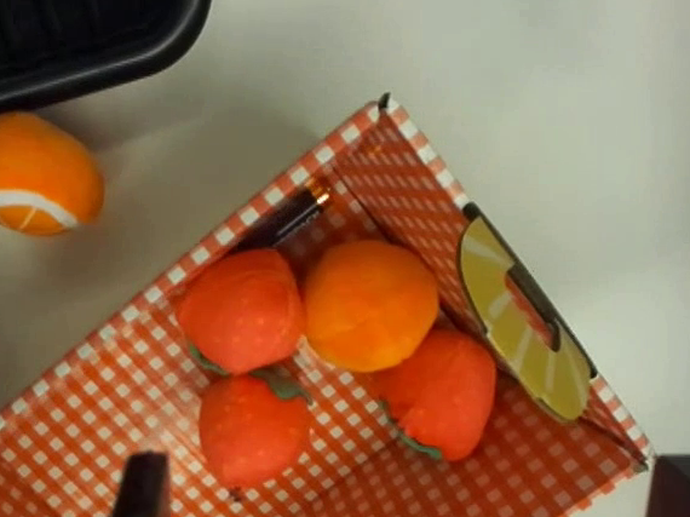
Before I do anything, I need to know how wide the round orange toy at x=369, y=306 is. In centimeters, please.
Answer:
5.5 cm.
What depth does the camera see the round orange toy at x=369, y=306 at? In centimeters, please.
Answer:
36.3 cm.
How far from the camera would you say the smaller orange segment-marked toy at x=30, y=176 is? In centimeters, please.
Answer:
33.8 cm.
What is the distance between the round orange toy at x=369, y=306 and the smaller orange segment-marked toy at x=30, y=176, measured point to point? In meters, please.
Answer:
0.143 m.
